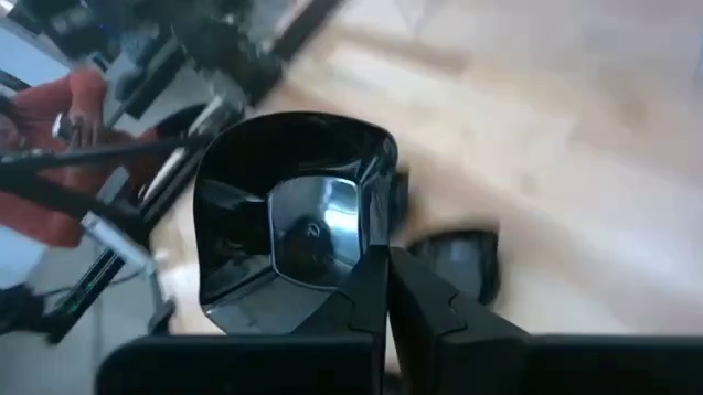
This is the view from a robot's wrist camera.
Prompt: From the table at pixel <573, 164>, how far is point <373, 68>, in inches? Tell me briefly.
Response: Somewhere around 14.4 inches.

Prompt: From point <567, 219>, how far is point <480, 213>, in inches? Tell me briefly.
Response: Somewhere around 2.9 inches.

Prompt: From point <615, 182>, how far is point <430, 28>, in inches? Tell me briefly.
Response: Somewhere around 14.2 inches.

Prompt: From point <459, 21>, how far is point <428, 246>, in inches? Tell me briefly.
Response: Somewhere around 13.6 inches.

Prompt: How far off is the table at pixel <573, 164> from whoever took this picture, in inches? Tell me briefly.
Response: 12.0 inches or so.

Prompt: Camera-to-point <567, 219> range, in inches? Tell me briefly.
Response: Somewhere near 11.3 inches.

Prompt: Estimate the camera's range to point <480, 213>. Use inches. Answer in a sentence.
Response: The depth is 13.4 inches.

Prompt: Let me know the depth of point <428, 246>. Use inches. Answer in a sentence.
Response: I'd say 12.6 inches.

